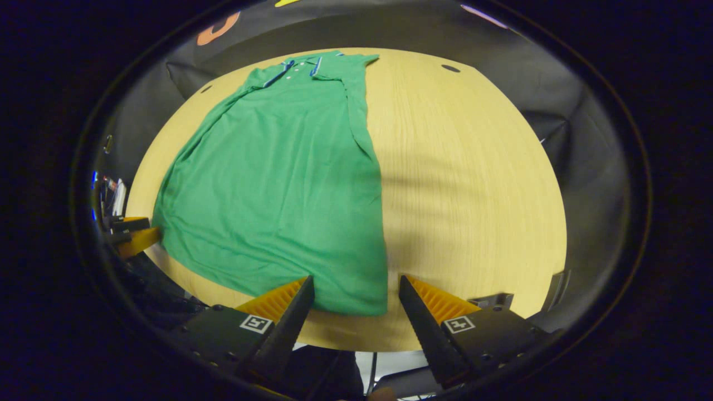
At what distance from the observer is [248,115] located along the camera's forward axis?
207 mm

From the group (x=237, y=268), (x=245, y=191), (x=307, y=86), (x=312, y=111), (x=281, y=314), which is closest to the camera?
(x=281, y=314)

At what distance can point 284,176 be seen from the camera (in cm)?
17.2

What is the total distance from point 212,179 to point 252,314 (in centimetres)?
19.2

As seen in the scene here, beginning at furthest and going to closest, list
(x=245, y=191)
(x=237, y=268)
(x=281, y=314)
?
1. (x=245, y=191)
2. (x=237, y=268)
3. (x=281, y=314)

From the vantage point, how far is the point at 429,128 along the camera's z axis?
0.19 metres

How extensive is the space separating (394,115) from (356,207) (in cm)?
15.0

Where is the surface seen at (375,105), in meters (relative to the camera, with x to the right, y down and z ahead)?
(0.025, -0.157, 0.211)

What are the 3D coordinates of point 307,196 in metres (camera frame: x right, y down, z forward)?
(-0.047, -0.009, 0.164)

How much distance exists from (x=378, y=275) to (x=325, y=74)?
36.8cm

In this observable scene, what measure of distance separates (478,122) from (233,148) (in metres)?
0.36

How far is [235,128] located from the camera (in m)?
0.20

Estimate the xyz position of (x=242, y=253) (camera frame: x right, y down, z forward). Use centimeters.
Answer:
(-11.7, 5.5, 14.8)

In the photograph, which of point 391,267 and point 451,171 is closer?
point 391,267

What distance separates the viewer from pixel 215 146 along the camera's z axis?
18.7 cm

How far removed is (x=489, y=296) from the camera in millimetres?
123

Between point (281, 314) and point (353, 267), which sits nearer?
point (281, 314)

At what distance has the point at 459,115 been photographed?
0.673ft

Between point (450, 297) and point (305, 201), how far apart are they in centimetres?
15.3

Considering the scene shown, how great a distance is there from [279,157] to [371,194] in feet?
0.37

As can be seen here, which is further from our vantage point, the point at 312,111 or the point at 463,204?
the point at 312,111

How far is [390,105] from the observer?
0.691 ft

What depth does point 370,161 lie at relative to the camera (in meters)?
0.18
